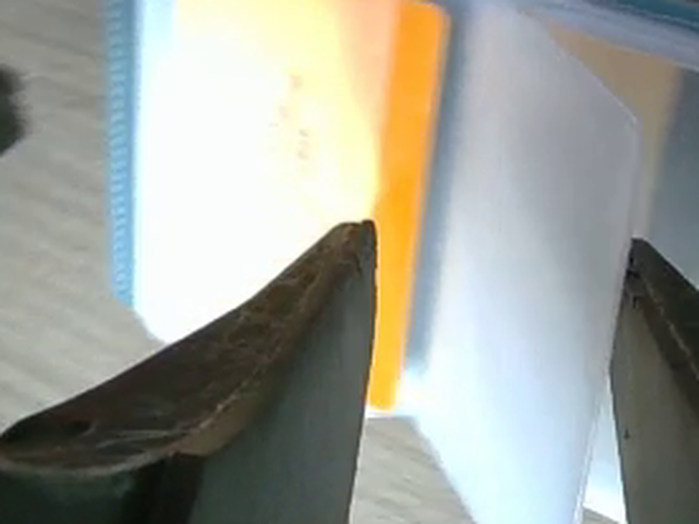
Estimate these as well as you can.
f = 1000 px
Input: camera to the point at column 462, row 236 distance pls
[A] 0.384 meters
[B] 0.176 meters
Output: [B] 0.176 meters
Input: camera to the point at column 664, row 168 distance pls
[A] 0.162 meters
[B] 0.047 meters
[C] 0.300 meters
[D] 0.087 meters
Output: [A] 0.162 meters
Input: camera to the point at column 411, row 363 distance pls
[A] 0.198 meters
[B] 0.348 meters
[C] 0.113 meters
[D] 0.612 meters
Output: [A] 0.198 meters
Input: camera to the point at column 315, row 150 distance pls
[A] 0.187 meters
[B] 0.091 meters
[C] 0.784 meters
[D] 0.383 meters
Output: [A] 0.187 meters
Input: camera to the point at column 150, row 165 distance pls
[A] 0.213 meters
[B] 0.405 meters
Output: [A] 0.213 meters
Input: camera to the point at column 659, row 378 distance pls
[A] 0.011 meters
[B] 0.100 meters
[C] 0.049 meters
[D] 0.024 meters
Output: [B] 0.100 meters
